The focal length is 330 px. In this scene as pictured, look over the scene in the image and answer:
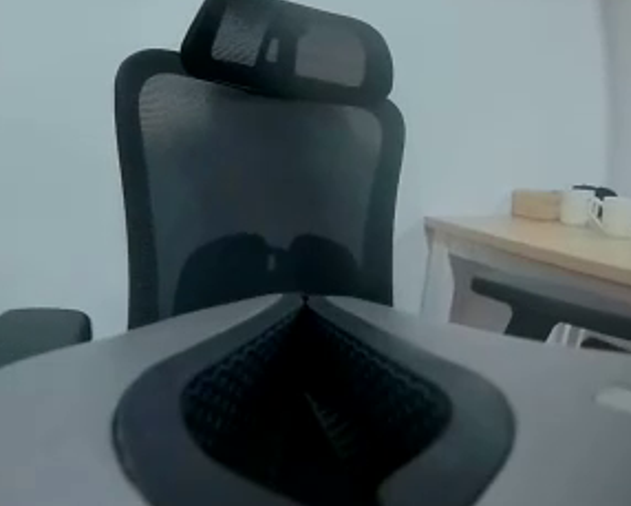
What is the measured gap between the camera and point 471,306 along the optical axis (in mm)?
911

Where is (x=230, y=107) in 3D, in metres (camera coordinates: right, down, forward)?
(-0.137, -0.229, 0.484)

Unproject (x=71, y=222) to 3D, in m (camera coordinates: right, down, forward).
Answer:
(-0.458, -0.032, 0.544)

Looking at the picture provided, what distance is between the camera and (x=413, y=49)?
667mm

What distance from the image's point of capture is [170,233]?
19.89 inches

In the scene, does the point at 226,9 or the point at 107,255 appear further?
the point at 107,255

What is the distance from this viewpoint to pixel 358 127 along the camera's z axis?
0.574 meters

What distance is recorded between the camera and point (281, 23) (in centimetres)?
43.3

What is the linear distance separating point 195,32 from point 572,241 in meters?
0.816

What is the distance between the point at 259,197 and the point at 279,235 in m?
0.077

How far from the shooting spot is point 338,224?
63.1cm

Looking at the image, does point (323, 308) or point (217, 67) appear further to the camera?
point (217, 67)

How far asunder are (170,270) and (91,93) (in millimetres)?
354

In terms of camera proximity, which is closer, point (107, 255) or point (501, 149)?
point (107, 255)

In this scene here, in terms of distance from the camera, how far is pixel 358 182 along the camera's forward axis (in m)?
0.616

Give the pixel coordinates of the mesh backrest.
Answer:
(261, 191)

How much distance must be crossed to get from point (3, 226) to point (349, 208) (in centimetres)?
67.6

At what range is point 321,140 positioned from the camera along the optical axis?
562 mm
